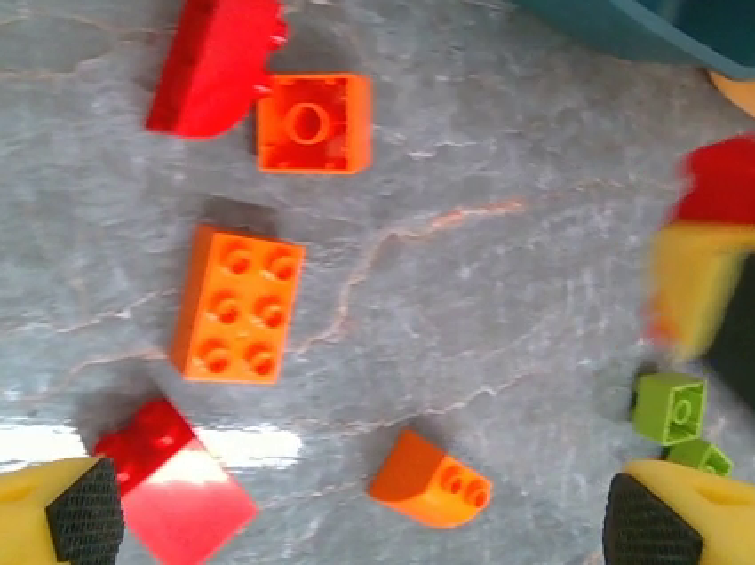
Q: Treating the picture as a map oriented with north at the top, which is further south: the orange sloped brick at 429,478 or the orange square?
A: The orange sloped brick.
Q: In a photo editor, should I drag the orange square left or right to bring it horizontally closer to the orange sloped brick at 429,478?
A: Right.
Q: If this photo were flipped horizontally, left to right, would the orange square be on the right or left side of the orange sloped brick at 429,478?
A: Right.
